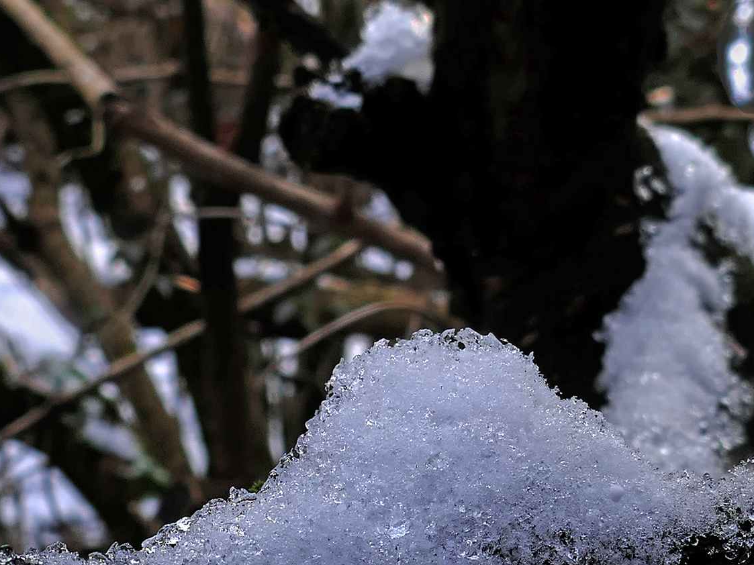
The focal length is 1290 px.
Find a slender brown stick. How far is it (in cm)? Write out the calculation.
Location: (262, 183)
Edges: (107, 110), (434, 262)
Size in pixels = sqrt((434 - 107)**2 + (262 - 110)**2) = 361 px
True size ~ 20.6 cm
Distance = focal length * true size / size in pixels = 1290 * 20.6 / 361 = 73.6 cm
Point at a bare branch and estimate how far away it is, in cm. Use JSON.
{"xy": [359, 316], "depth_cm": 64.4}
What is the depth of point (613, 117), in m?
0.540
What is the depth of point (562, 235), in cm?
55.5
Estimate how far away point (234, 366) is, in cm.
81.1
